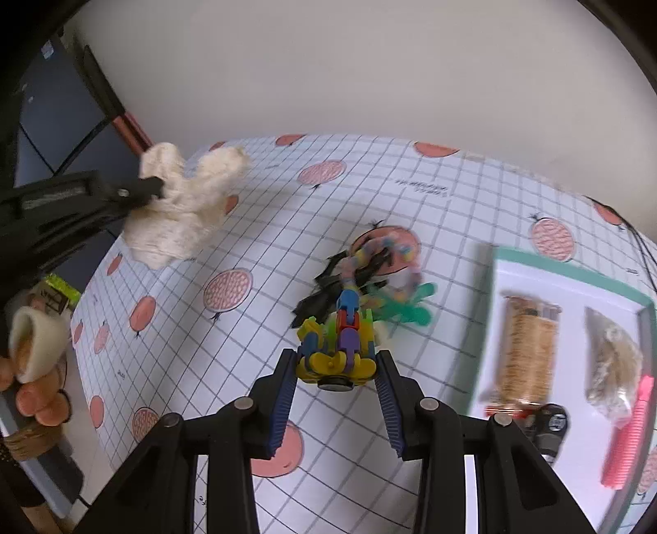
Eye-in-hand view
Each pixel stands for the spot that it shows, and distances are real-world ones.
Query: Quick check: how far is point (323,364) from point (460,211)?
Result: approx. 0.239 meters
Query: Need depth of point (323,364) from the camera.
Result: approx. 0.100 meters
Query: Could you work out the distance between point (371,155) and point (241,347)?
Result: approx. 0.318 meters
